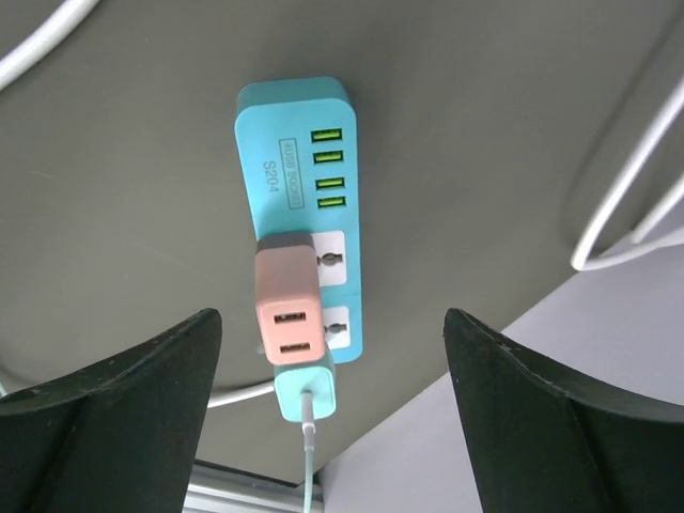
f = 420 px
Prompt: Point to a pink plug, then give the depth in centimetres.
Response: x=286, y=305, 16 centimeters

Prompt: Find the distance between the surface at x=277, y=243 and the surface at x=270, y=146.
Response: 4 centimeters

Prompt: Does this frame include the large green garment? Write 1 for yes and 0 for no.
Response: 0

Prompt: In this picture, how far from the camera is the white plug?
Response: This image doesn't seem to have a white plug in it.

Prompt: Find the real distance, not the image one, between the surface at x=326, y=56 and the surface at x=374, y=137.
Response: 4 centimeters

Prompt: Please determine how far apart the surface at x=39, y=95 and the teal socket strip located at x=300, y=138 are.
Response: 11 centimeters

